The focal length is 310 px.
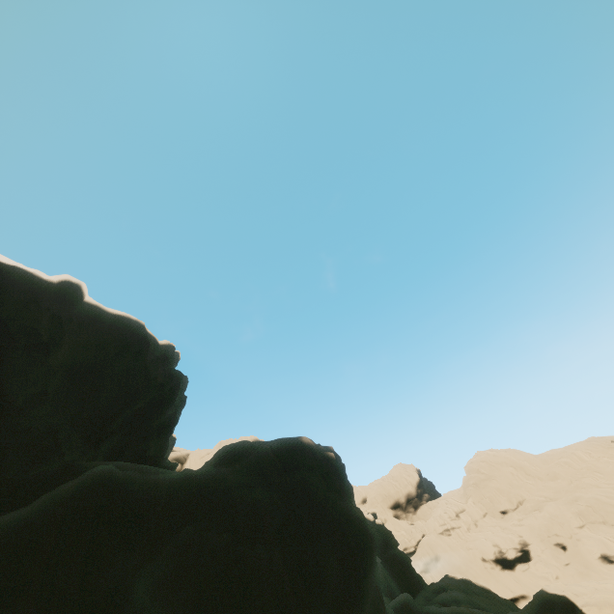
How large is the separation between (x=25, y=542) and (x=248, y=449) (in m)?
13.3

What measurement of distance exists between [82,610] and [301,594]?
997 cm

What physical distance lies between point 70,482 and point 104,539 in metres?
4.72

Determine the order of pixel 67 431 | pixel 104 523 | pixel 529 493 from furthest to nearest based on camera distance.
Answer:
1. pixel 529 493
2. pixel 67 431
3. pixel 104 523

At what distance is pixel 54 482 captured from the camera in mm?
20162

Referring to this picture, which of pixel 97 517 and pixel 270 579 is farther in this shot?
pixel 97 517

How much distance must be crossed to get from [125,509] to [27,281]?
21776mm

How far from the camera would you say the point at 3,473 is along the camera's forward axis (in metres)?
19.3

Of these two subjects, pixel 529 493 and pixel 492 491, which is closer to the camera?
pixel 529 493

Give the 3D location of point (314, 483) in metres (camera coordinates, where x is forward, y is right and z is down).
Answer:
(18.66, 0.42, 10.71)

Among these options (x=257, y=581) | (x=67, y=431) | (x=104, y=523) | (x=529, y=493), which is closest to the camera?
(x=257, y=581)

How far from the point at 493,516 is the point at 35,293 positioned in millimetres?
75191

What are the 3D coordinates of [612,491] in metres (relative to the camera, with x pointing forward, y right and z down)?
(44.52, 44.10, 26.80)

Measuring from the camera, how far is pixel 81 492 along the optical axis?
685 inches

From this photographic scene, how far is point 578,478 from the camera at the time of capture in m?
50.0

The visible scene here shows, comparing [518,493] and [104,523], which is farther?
[518,493]

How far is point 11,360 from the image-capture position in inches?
865

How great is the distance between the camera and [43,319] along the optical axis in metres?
26.8

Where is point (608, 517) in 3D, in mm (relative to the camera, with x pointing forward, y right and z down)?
(42163, 41257, 28958)

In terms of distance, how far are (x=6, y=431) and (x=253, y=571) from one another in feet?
60.2

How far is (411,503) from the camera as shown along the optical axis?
2870 inches

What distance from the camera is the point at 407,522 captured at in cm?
6540

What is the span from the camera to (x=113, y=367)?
3016 cm
